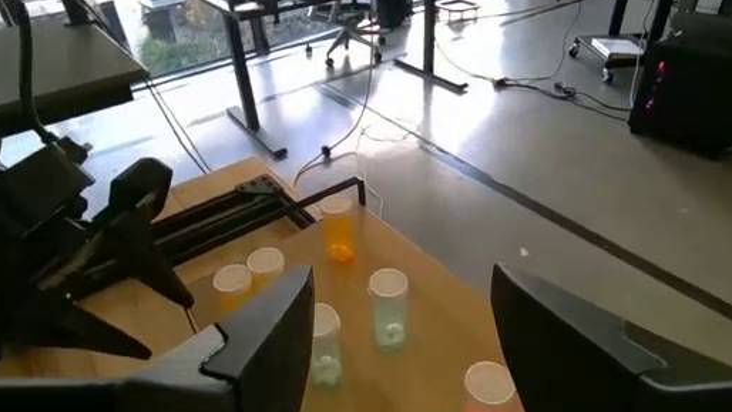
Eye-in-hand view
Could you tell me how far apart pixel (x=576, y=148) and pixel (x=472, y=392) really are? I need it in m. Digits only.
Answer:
2.46
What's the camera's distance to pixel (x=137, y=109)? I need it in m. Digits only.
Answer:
3.15
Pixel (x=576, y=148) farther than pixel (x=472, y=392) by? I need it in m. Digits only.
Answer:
2.18
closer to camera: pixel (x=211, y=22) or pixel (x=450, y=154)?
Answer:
pixel (x=450, y=154)
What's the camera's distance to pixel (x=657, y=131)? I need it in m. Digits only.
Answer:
2.46
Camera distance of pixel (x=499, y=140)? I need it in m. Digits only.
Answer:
2.54
